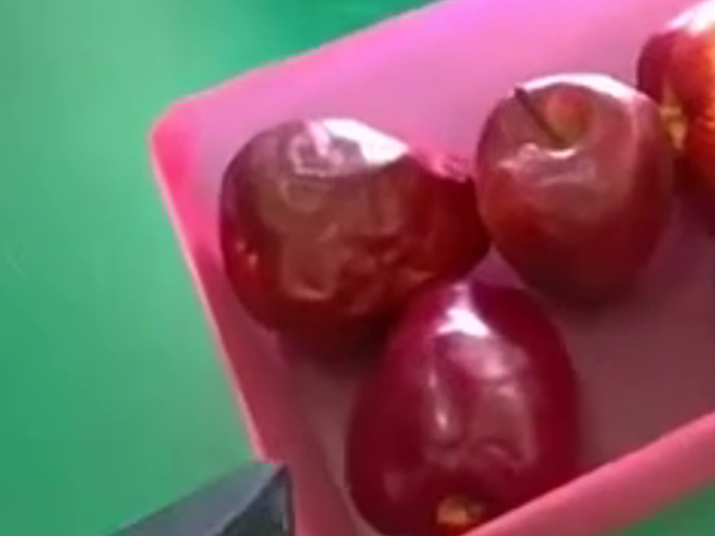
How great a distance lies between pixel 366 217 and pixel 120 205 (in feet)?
0.50

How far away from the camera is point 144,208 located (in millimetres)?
429

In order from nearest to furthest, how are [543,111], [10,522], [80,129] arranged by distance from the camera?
[543,111]
[10,522]
[80,129]

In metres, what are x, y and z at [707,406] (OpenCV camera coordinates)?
(0.117, 0.046, 0.316)

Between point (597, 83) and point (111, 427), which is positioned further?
point (111, 427)

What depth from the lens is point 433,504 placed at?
27.0 cm

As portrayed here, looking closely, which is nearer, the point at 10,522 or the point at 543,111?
the point at 543,111

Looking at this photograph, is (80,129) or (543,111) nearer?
(543,111)

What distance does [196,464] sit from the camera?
35.7 cm

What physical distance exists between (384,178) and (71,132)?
194 millimetres

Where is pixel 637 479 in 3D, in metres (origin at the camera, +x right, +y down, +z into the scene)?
(0.077, 0.059, 0.264)

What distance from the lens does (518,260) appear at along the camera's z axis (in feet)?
1.03

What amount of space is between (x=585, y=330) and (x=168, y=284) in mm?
163

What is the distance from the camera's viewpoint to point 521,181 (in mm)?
303

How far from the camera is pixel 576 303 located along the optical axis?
33.2cm

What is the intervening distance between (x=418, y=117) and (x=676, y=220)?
105 mm

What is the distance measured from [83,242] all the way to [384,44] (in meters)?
0.15

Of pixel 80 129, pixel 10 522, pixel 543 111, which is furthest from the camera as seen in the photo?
pixel 80 129

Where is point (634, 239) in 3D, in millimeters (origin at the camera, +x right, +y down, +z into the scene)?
(86, -10, 302)

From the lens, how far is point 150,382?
0.38 metres

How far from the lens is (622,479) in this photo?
10.17 inches

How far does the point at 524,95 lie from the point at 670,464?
126mm

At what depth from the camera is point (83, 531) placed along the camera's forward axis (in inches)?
13.88
